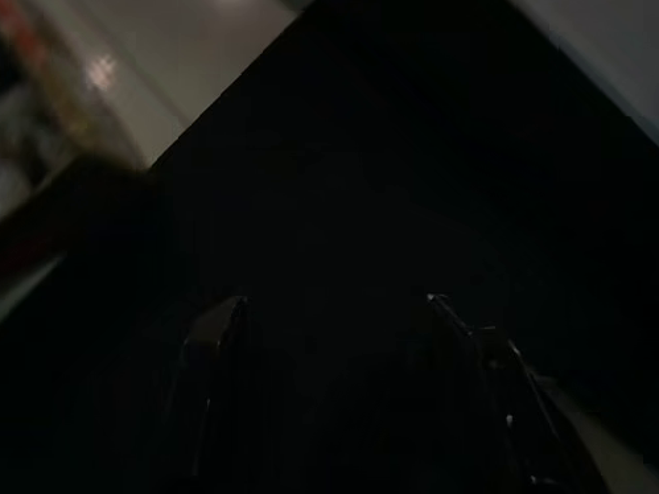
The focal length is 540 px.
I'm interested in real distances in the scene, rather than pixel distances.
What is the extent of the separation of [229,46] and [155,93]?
111 millimetres

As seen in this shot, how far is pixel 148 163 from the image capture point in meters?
0.668

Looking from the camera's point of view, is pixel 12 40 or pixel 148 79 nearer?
pixel 12 40

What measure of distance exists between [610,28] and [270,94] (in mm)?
393

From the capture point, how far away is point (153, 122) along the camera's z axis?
671 mm

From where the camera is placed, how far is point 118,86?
680 mm

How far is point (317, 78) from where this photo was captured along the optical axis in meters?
0.643

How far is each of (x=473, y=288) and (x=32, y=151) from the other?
494mm

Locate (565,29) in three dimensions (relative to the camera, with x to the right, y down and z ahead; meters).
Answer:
(0.267, -0.245, 0.614)

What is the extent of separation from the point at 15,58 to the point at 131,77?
0.195 meters

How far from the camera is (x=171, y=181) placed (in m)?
0.661

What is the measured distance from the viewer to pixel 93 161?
524mm

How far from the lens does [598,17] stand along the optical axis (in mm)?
612

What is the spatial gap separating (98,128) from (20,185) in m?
0.097

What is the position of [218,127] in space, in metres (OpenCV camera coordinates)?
(-0.137, -0.148, 0.657)

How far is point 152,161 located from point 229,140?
0.104 metres

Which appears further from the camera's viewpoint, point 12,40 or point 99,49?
point 99,49

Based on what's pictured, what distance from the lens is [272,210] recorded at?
25.28 inches

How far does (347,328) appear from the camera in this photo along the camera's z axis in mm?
621

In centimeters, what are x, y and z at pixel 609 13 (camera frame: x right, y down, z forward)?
(31.3, -26.1, 61.1)
